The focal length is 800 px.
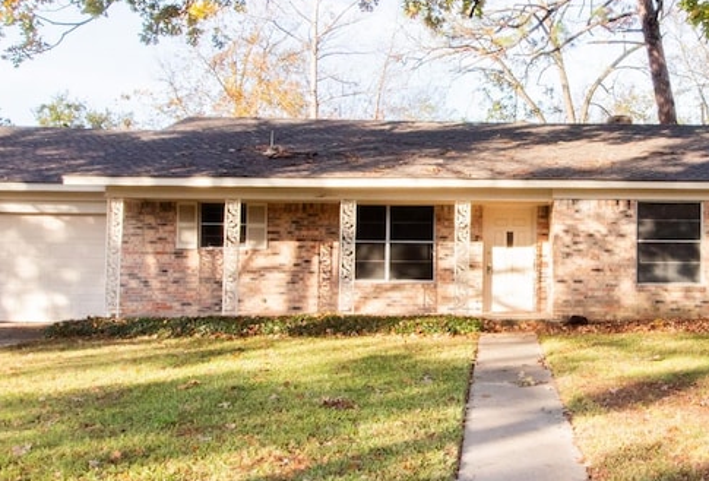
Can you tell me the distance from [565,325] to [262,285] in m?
5.70

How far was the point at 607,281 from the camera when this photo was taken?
14065 millimetres

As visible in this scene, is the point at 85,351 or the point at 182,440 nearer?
the point at 182,440

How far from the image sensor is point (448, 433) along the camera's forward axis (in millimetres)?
6579

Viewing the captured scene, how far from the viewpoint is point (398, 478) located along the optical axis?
214 inches

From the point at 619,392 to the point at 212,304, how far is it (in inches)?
368

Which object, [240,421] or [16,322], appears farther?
[16,322]

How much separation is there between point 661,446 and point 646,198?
895 cm

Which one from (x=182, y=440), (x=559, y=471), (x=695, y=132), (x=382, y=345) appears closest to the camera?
(x=559, y=471)

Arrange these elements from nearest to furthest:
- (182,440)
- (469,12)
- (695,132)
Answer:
(182,440) < (469,12) < (695,132)

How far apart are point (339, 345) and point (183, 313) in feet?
15.7

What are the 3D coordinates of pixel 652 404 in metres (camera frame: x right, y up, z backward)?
(2.80, -1.54, -7.29)

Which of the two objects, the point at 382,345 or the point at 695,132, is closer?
the point at 382,345

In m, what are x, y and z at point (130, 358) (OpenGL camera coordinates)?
(-2.83, -1.52, -11.04)

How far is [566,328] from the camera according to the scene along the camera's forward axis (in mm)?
13436

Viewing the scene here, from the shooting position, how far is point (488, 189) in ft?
46.6

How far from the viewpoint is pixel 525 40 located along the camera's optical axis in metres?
24.1

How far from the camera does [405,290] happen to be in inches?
601

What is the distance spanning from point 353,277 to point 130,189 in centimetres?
420

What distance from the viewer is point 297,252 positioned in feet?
51.1

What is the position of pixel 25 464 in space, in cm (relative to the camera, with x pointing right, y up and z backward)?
(-224, -154, -605)

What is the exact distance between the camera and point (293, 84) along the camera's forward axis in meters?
29.9

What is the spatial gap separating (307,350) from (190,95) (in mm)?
22332
